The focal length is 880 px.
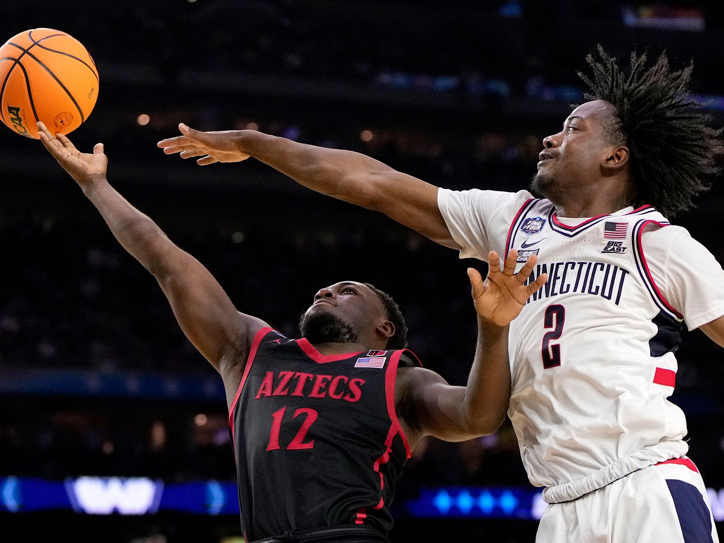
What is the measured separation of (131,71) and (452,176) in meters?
6.85

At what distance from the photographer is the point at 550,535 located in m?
3.08

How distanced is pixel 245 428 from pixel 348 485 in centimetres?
54

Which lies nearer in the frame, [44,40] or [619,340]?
[619,340]

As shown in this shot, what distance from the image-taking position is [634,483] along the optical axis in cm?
296

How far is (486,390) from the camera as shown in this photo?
3180 mm

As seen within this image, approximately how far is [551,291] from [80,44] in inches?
118

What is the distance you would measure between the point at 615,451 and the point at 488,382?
49 centimetres

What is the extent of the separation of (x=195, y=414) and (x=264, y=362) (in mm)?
11492

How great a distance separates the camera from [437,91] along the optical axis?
743 inches

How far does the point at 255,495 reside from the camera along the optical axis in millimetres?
3632

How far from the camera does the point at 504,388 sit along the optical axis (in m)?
3.18

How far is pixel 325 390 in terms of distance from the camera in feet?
12.5

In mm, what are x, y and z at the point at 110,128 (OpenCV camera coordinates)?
(-5489, -3122, 19339)

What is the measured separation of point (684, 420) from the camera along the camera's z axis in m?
3.11

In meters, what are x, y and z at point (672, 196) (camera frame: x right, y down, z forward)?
(1.26, -0.30, 3.58)

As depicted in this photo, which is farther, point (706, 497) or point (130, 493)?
point (130, 493)

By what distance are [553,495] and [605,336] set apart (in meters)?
0.59

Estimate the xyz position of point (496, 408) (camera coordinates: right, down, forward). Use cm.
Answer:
(49, 50, 324)

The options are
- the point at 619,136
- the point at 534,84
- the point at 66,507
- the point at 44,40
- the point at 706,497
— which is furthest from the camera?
the point at 534,84

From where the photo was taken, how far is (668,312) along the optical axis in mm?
3179

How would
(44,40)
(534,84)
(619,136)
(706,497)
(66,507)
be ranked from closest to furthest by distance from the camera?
1. (706,497)
2. (619,136)
3. (44,40)
4. (66,507)
5. (534,84)

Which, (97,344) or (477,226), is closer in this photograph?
(477,226)
